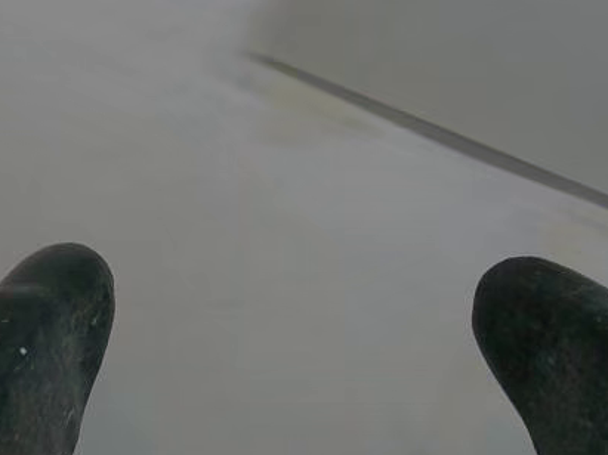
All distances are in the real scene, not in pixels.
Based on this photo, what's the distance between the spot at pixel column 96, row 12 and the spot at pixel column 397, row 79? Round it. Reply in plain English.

About 8 inches, straight-line.

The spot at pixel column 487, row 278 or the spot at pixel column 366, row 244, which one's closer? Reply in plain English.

The spot at pixel column 487, row 278.

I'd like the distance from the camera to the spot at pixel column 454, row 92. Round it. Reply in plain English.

The camera is 16 inches from the spot at pixel column 454, row 92.

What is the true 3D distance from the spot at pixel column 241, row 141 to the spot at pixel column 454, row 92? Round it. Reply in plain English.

roughly 6 inches

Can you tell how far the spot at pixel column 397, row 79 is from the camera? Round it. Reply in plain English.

The camera is 16 inches from the spot at pixel column 397, row 79.

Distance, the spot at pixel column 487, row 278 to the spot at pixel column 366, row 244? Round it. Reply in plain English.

My estimate is 14 inches.

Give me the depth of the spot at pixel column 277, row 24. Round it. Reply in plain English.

The camera is 16 inches from the spot at pixel column 277, row 24.

